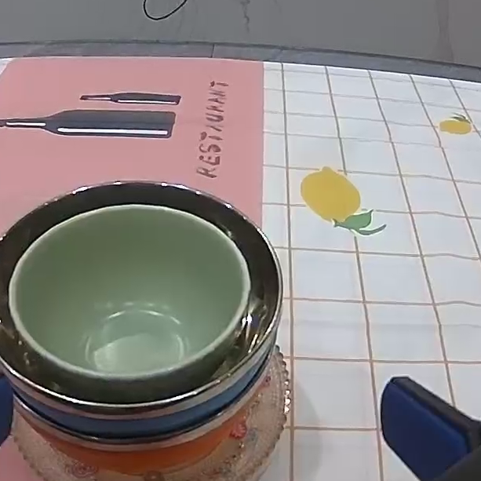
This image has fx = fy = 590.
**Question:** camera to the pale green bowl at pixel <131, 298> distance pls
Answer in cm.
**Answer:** Close to 26.7 cm.

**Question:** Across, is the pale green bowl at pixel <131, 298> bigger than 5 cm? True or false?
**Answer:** True.

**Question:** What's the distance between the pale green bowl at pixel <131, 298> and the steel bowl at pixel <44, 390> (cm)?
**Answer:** About 8.2 cm, straight-line.

